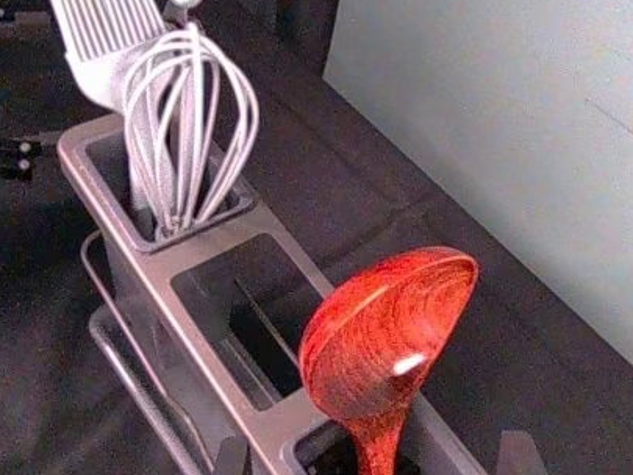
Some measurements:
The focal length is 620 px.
From the camera's point of view, is the brush at pixel <103, 7> or pixel <274, 264> farther away?
(A) pixel <274, 264> (B) the brush at pixel <103, 7>
=> A
When you look at this photo, can you tell me which of the two, the wooden spoon at pixel <380, 339> or pixel <138, 216>, is positioned farther away from the camera that took it?
(A) the wooden spoon at pixel <380, 339> (B) pixel <138, 216>
=> B
Is pixel <218, 157> nearer to the camera than pixel <360, 225>, or the other way round?
(A) pixel <218, 157> (B) pixel <360, 225>
=> A
closer to camera: pixel <383, 30> or pixel <375, 214>?
(A) pixel <375, 214> (B) pixel <383, 30>
=> A
